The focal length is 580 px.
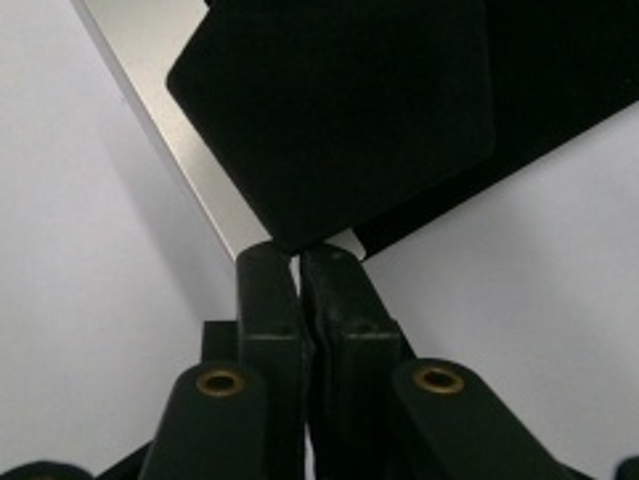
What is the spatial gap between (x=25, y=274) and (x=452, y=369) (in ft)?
0.377

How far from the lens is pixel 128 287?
0.472 feet

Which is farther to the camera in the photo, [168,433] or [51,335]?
[51,335]

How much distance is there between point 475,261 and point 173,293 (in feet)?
0.256

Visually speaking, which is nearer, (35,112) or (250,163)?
(250,163)

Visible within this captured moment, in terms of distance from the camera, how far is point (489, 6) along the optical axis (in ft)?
0.535

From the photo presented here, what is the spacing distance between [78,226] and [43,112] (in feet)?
0.116

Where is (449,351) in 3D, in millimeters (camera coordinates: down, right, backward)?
(28, 32, -149)

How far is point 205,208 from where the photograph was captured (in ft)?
0.481

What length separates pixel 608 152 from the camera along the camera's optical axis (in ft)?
0.536

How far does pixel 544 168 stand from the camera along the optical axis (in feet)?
0.528

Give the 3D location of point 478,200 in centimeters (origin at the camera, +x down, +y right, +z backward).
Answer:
(-1.0, 4.1, -15.8)

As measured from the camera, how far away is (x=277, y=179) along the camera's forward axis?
0.108 m

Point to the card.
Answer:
(346,75)

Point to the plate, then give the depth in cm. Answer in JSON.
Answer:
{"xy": [133, 30], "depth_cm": 15.6}

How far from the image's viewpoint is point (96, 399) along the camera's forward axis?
138mm

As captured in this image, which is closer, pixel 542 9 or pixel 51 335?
pixel 51 335

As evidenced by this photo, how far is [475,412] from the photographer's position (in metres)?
0.068
